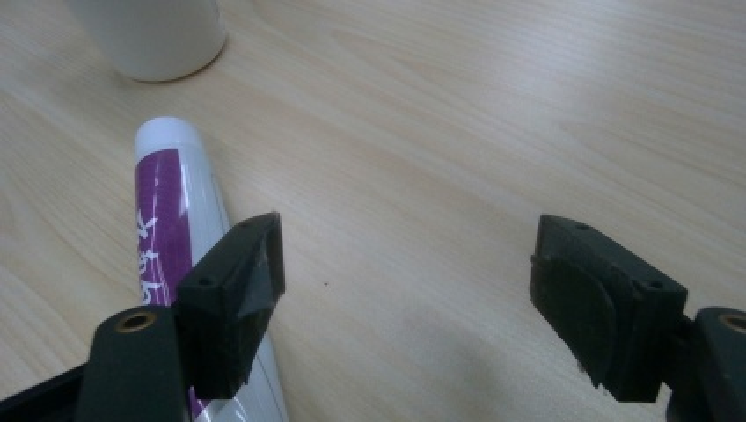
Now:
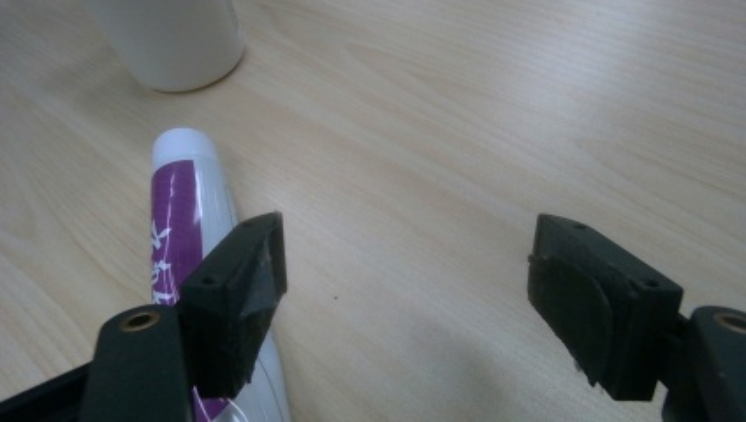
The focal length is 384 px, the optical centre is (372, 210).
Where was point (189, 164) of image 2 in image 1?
[173, 153]
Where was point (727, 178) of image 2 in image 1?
[705, 157]
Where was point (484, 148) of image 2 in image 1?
[470, 133]
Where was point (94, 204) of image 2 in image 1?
[76, 197]
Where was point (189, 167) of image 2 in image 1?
[173, 157]
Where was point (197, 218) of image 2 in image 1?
[184, 208]
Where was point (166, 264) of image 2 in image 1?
[153, 254]
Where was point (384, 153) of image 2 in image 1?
[371, 140]
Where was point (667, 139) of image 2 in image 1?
[648, 121]
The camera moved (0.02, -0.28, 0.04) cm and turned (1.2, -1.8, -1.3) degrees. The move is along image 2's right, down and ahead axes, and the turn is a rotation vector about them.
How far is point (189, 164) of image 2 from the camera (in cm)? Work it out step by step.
Match in image 1: (173, 153)
Lens distortion: small
Corrected for the turn = (173, 153) rotated by (-1.2, 1.8, 1.3) degrees = (190, 158)
Disparity in y = 158 - 164 = -6 px, too small to triangulate
Depth by eye: about 15.5 cm
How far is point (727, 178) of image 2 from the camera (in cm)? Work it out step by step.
Match in image 1: (705, 157)
Lens distortion: small
Corrected for the turn = (705, 157) rotated by (-1.2, 1.8, 1.3) degrees = (727, 172)
Disparity in y = 172 - 178 = -6 px, too small to triangulate
Depth by eye: about 17.2 cm
